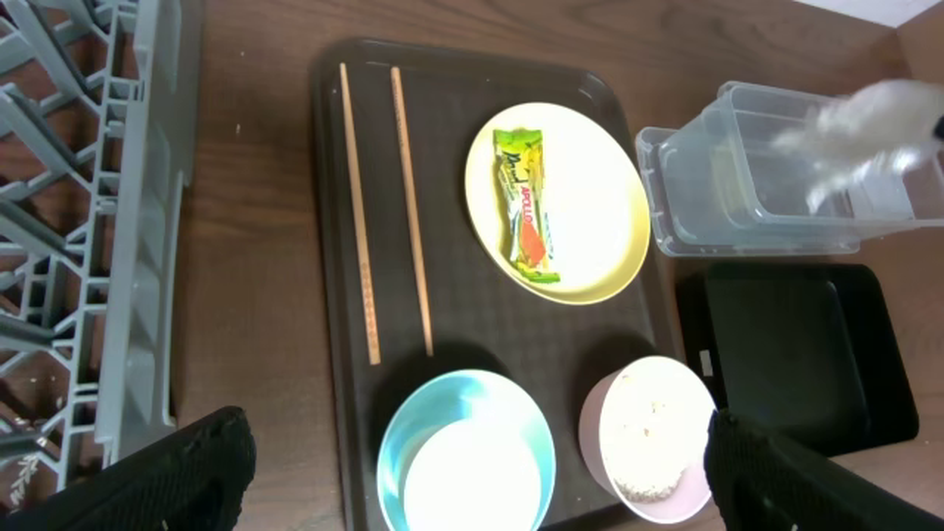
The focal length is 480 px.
The light blue bowl at (x=463, y=396) or the yellow plate at (x=595, y=193): which one is farther away from the camera? Return JSON. Answer: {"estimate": "yellow plate"}
Edge to edge, how wide is the yellow plate at (x=595, y=193)? In cm, please. Return JSON. Answer: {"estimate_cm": 18.5}
